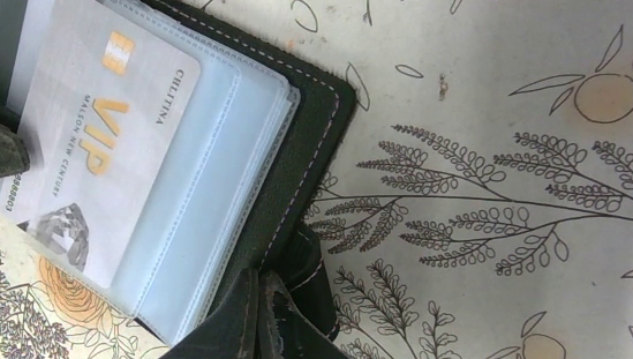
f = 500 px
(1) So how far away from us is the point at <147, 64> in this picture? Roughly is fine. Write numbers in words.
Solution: Fifteen centimetres
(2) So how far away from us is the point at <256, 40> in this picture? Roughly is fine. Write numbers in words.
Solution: Fourteen centimetres
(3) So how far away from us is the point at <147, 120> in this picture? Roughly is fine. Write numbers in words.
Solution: Fifteen centimetres
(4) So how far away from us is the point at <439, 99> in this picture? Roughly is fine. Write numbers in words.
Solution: Thirteen centimetres
